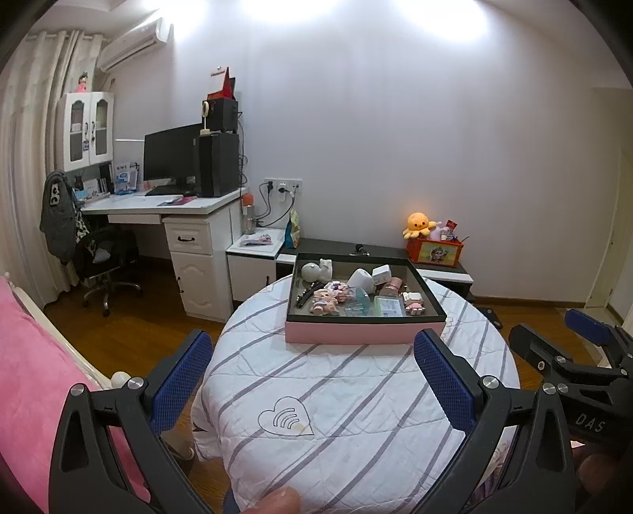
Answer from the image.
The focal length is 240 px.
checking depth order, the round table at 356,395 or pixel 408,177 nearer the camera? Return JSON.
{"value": "round table at 356,395"}
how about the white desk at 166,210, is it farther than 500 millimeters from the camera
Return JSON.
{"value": true}
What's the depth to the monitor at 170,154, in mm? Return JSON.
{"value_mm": 1345}
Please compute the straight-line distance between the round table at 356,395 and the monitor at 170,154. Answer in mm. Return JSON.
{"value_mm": 1718}
